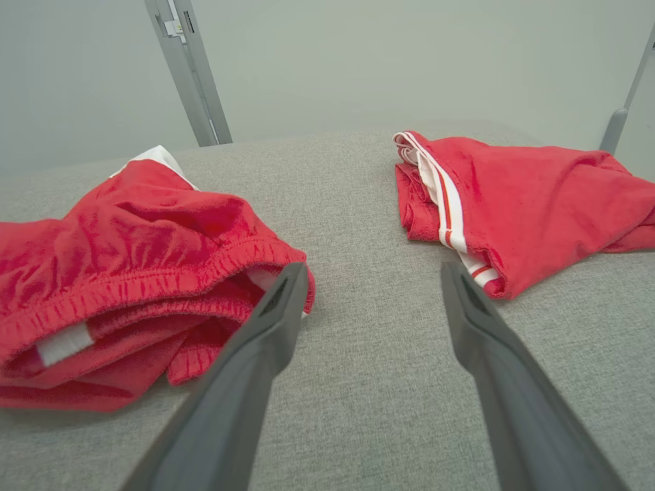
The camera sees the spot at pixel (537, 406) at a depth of 2 inches.
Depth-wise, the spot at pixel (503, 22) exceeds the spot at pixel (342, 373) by 17 inches.
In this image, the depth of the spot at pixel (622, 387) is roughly 6 inches.
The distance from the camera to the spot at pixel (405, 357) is 7 inches.
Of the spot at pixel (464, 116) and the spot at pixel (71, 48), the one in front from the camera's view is the spot at pixel (71, 48).
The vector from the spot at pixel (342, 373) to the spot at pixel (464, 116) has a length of 28 inches.
